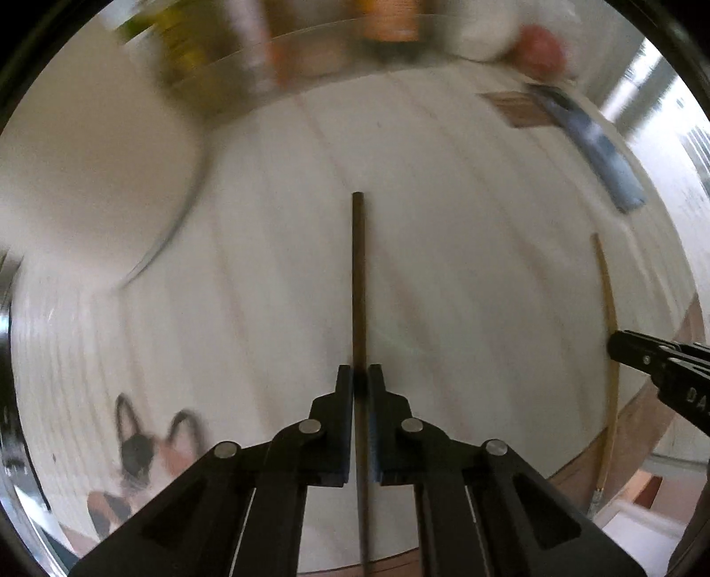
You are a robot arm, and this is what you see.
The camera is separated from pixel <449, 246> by 0.148 meters.
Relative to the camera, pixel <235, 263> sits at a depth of 0.149 meters.
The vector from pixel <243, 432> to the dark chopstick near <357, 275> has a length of 0.108 meters.
